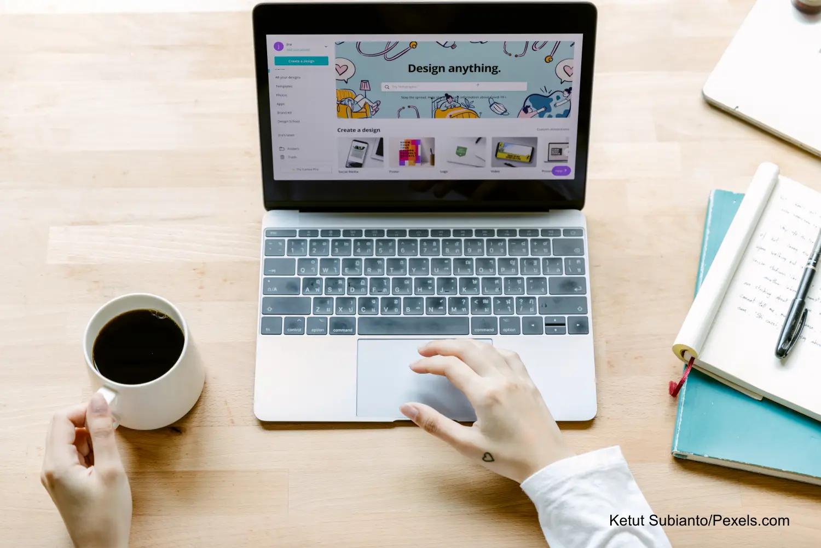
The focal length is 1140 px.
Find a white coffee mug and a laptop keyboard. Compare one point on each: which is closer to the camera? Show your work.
White coffee mug: pixel (159, 390), depth ≈ 87.3 cm
Laptop keyboard: pixel (425, 281), depth ≈ 96.8 cm
Compare the depths: 87.3 < 96.8
Answer: white coffee mug
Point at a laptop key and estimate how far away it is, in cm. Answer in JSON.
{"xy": [414, 325], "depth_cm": 95.4}
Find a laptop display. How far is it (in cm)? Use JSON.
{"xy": [425, 116], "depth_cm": 95.5}
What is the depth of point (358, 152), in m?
0.967
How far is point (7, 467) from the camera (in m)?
0.918
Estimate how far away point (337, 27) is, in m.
0.927
